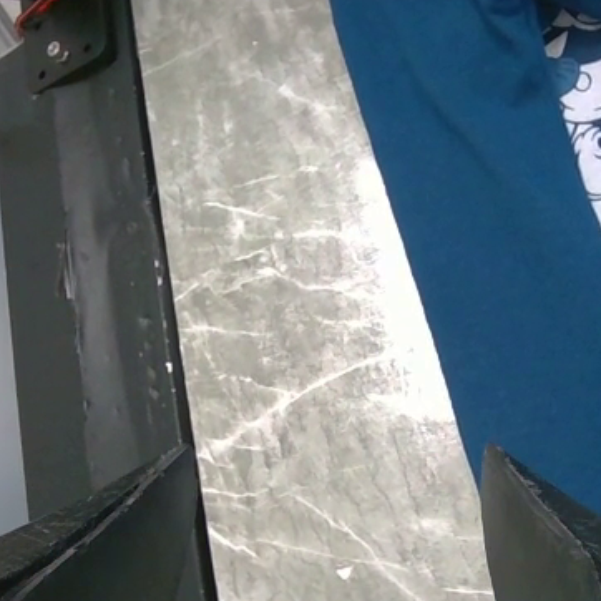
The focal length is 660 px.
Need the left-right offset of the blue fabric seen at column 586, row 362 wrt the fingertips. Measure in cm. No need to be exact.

It comes to 10 cm right.

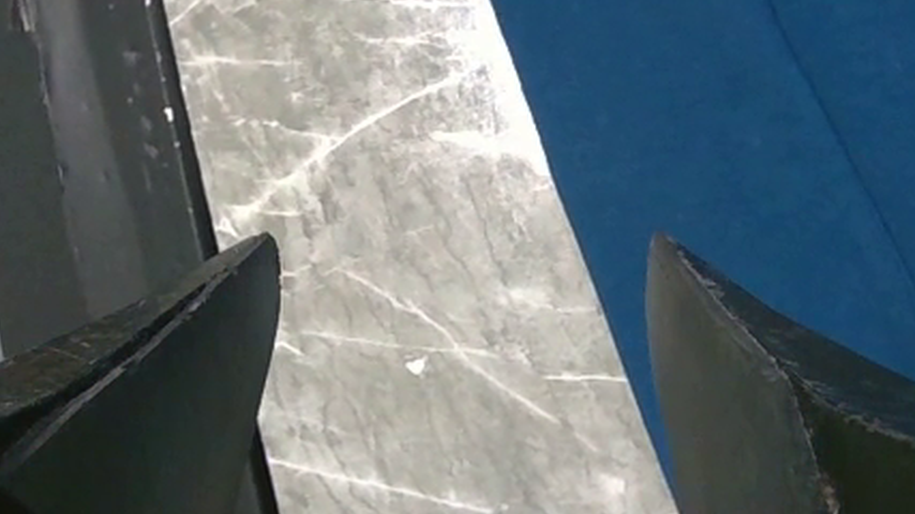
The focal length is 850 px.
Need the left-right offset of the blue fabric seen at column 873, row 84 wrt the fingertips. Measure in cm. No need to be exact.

It comes to 12 cm right.

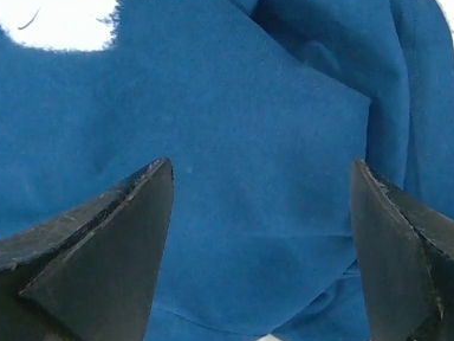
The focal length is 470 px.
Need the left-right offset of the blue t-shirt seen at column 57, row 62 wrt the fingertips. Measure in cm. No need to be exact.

It comes to 10 cm left.

